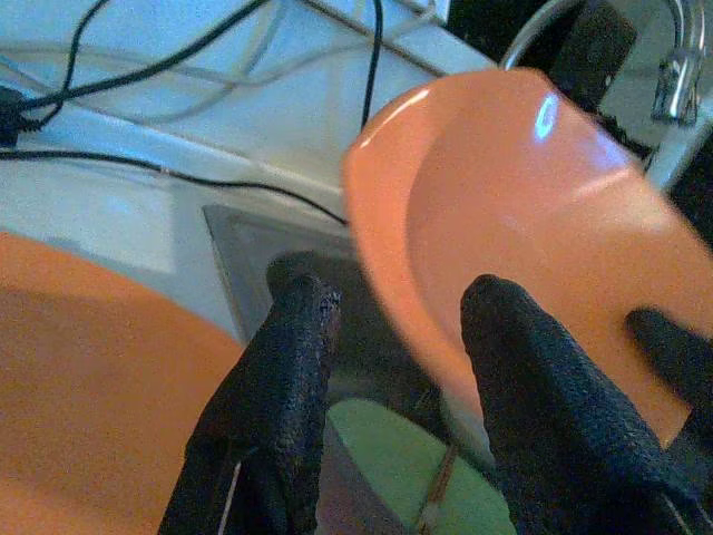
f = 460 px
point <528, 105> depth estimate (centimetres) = 24.9
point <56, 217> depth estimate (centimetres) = 29.6
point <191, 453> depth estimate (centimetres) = 6.1
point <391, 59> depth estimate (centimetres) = 48.6
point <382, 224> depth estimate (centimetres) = 17.5
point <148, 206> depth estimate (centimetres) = 37.1
